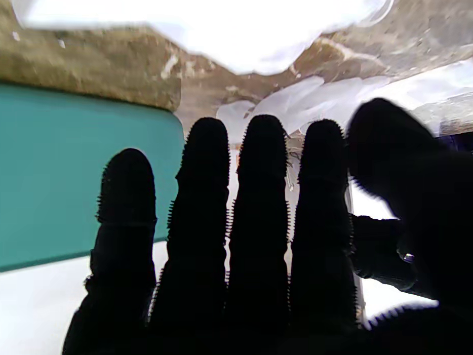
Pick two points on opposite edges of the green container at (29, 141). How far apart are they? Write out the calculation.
Real span ≈ 14.3 cm
Opposite edges: (60, 92), (60, 259)
Span in the image = 259 - 92 = 167 px
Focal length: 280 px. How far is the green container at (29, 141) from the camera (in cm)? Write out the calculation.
Distance from the camera = focal length × real span / span in the image = 280 × 14.3 / 167 = 24.0 cm
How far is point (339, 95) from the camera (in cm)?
30.9
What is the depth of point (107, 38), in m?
0.179
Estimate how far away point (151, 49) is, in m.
0.197
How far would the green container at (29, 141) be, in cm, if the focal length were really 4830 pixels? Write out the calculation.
Distance from the camera = focal length × real span / span in the image = 4830 × 14.3 / 167 = 413.6 cm
